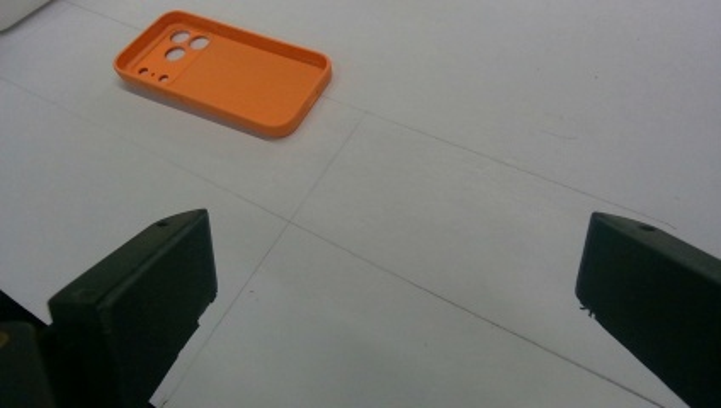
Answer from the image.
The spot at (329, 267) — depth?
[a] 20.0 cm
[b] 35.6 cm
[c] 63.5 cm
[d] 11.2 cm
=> [a] 20.0 cm
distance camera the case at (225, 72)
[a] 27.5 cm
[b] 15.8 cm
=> [a] 27.5 cm
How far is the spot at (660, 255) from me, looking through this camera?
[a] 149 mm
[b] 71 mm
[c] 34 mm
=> [b] 71 mm
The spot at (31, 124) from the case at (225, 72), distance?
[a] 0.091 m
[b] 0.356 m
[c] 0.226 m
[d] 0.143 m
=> [d] 0.143 m
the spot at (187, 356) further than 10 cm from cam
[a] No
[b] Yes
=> [b] Yes
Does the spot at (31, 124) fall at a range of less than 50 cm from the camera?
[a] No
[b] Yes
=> [b] Yes
